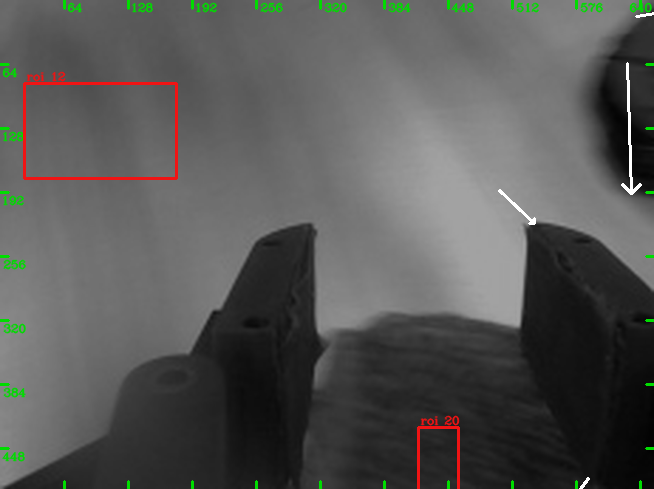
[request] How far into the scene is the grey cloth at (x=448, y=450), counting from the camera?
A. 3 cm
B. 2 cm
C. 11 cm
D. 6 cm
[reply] C
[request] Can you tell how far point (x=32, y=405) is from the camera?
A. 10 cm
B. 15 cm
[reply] B
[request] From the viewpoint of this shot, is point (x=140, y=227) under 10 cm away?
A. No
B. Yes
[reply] A
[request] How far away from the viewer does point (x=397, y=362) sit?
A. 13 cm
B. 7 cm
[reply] A
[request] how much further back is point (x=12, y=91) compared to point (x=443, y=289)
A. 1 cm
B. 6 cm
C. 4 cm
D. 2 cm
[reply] B
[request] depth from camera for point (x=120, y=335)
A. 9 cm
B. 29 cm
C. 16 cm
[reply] C
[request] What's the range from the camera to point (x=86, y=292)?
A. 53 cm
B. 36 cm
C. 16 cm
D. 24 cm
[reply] C
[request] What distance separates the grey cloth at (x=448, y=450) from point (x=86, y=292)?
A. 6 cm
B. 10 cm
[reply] B
